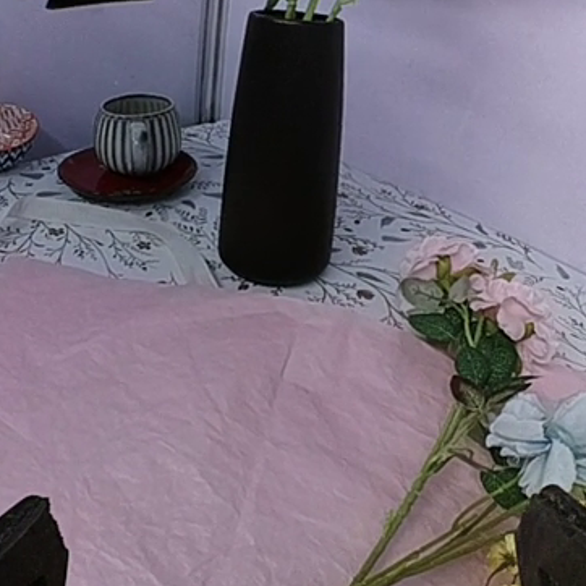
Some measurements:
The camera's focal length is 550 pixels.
Question: Would a finger opening of 4 cm be too small for the mug?
Answer: yes

Question: Horizontally in the photo, is the path from the mug to the black vase to the right or to the left?
Answer: right

Question: Tell me whether the mug has to head closer to the camera or farther from the camera to reach the pink wrapping paper seen at (222, 444).
Answer: closer

Question: When the pink wrapping paper seen at (222, 444) is moved to the mug, is the motion up or down in the image?
Answer: up

Question: Is the black vase more than 19 cm wide from edge to edge?
Answer: no

Question: As the frame is displayed, does the pink wrapping paper seen at (222, 444) sit down or up from the black vase?
Answer: down

